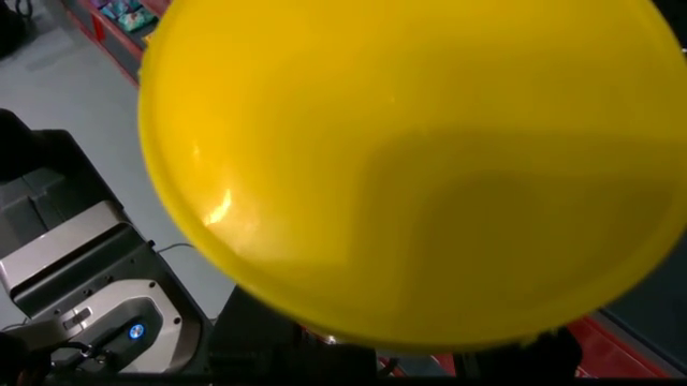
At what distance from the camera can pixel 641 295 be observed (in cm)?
23.8

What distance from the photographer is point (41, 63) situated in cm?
193.1

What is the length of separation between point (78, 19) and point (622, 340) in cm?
259.0

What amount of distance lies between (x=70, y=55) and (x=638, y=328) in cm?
253.1

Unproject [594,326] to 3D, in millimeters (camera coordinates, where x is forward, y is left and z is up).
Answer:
(236, -169, -88)

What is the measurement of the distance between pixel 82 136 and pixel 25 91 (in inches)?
21.27

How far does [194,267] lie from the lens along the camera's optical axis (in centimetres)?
131.4

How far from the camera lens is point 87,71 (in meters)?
1.856

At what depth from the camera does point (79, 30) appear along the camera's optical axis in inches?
79.11

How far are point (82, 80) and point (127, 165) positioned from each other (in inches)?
26.58

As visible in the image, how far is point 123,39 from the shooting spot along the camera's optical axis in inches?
47.09

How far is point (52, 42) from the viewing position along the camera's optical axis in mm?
1999

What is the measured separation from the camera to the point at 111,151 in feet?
5.252

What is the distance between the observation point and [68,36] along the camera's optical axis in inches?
78.89

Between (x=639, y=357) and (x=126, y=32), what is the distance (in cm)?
145.6

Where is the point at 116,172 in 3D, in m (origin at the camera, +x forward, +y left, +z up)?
(1.544, 0.978, 0.102)

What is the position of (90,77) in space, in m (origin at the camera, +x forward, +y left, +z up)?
(1.833, 1.296, 0.612)

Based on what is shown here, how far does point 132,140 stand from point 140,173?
0.194 m
